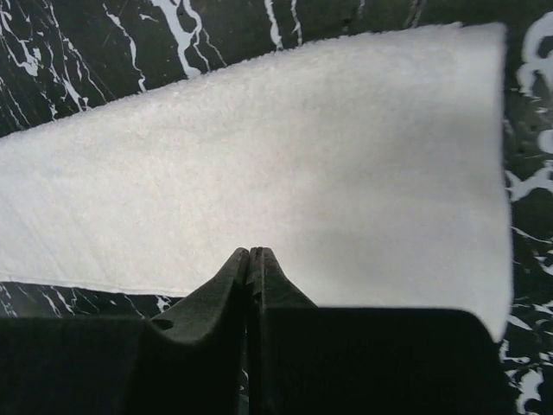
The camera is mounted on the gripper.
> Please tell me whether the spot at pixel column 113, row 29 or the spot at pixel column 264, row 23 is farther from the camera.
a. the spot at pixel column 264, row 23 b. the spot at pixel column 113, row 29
b
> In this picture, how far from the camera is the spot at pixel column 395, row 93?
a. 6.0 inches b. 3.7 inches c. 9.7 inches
a
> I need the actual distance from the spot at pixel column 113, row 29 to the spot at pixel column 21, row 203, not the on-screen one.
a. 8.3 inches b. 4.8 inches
a
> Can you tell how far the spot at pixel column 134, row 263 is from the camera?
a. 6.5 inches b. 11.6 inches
b
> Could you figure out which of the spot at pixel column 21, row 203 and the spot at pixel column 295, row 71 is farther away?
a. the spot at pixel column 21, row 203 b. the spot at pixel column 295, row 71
a
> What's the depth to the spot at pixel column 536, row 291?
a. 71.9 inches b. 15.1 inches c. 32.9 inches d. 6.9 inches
d
